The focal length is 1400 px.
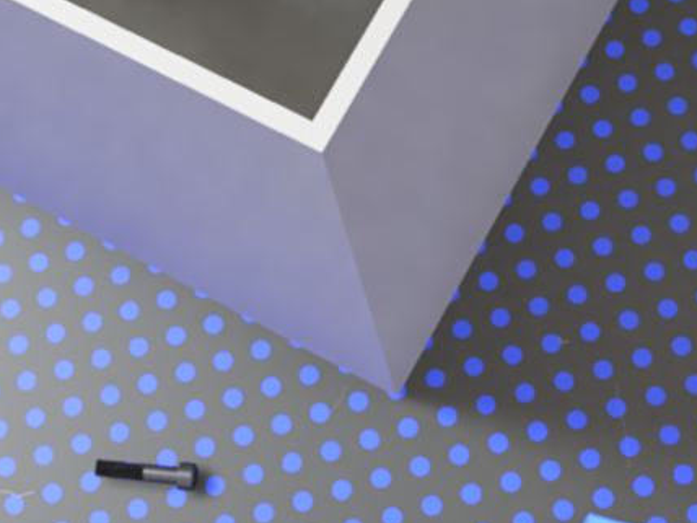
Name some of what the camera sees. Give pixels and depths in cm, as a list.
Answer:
- bolt [150, 473]: 44.5 cm

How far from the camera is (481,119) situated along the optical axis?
362 mm

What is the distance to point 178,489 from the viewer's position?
445mm

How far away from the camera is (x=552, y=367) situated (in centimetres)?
45.1

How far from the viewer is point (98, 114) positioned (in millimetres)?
306

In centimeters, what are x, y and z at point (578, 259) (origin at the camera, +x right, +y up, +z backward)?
(7.6, 0.0, -46.0)

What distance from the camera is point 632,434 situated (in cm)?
44.2

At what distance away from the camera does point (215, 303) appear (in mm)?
467

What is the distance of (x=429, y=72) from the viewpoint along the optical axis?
11.29 inches

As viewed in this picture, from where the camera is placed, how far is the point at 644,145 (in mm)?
469

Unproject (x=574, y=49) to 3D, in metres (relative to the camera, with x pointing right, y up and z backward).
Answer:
(0.072, 0.067, -0.449)
